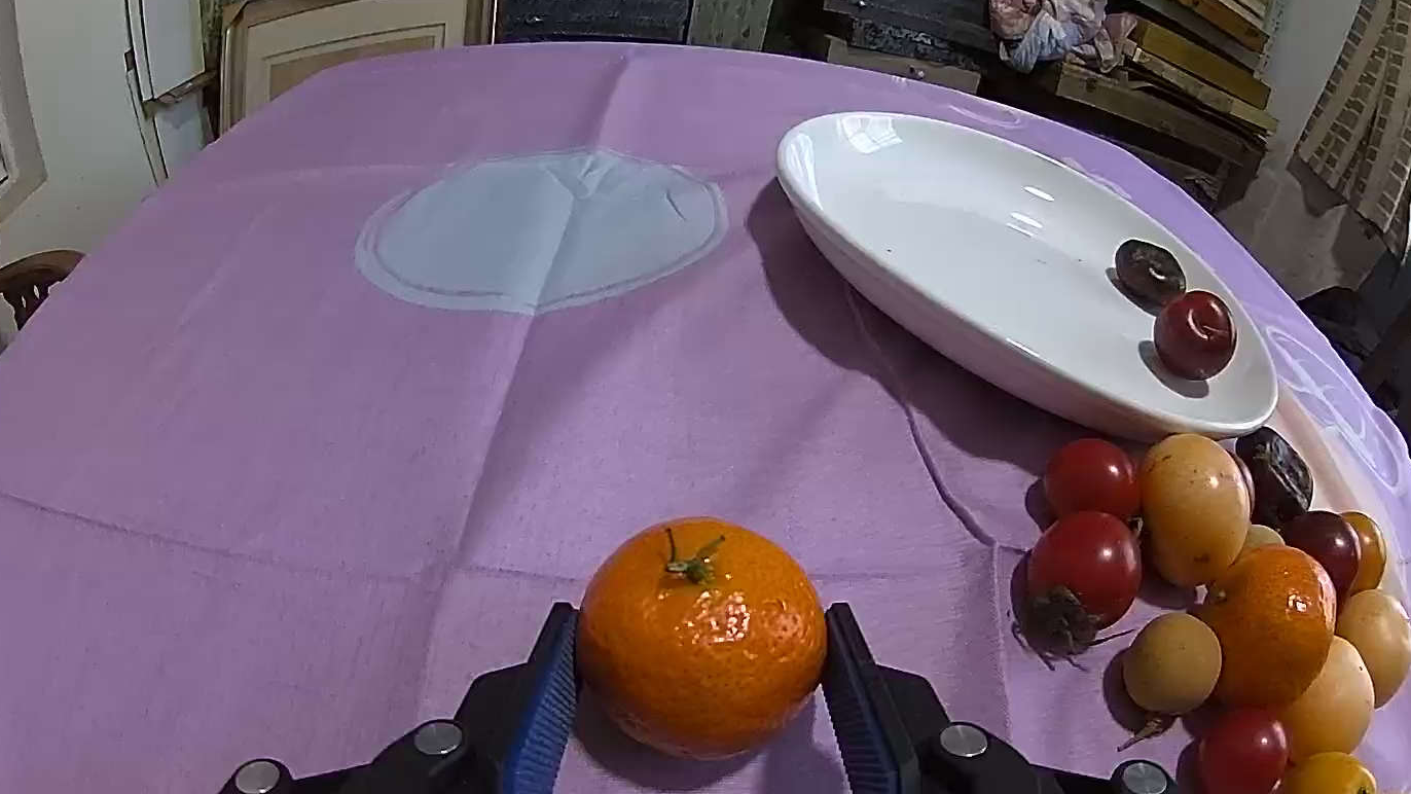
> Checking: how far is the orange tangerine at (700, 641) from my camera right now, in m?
0.100 metres
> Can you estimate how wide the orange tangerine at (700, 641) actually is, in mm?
44 millimetres
